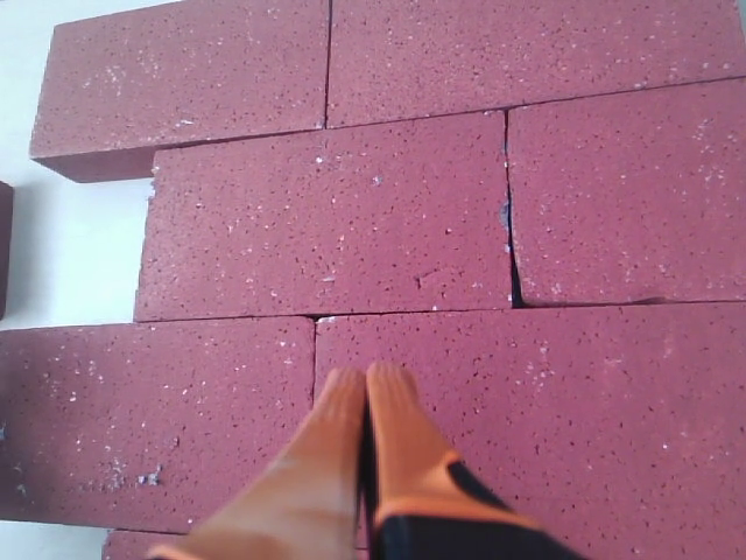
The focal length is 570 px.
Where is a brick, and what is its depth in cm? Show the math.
Location: (631, 209)
Endpoints: (626, 95), (631, 300)
Span in the image = √((631 - 626)² + (300 - 95)²) = 205 px
Real span ≈ 11.4 cm
Distance = focal length × real span / span in the image = 570 × 11.4 / 205 = 31.7 cm
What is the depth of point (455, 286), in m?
0.318
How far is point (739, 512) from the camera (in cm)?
25.5
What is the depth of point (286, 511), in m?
0.067
